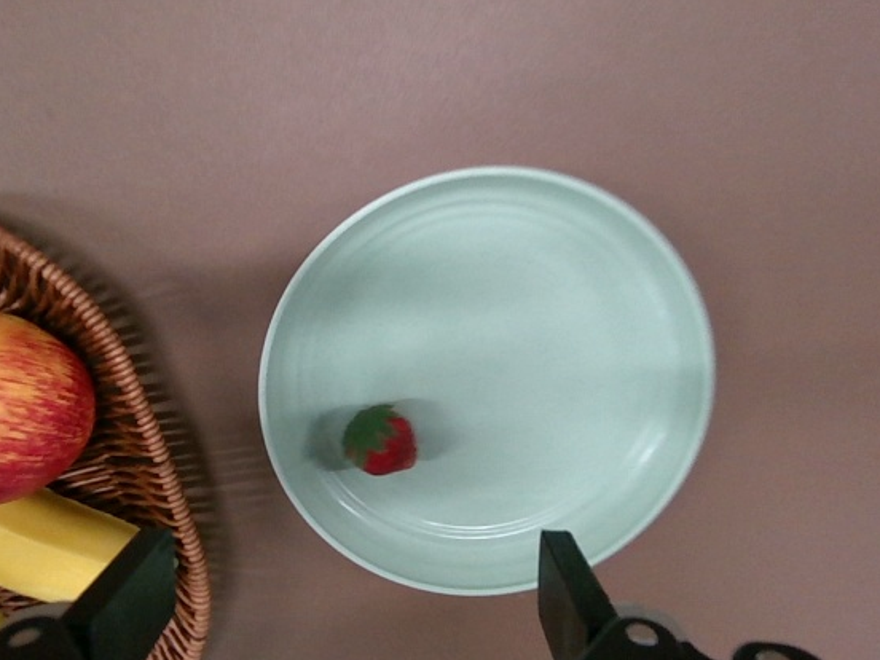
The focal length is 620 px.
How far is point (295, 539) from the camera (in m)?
0.31
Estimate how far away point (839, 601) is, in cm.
32.9
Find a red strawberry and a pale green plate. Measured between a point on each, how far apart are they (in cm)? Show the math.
Red strawberry: pixel (380, 445), depth ≈ 26.9 cm
Pale green plate: pixel (499, 302), depth ≈ 28.2 cm
Offset in the image plane ≈ 8.3 cm
Depth offset = 28.2 - 26.9 = 1.3 cm
Distance = √(offset in the image plane² + depth offset²) = √(8.3² + 1.3²) = 8.4 cm
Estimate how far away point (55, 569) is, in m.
0.25
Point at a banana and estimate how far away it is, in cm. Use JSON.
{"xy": [39, 546], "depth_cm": 25.3}
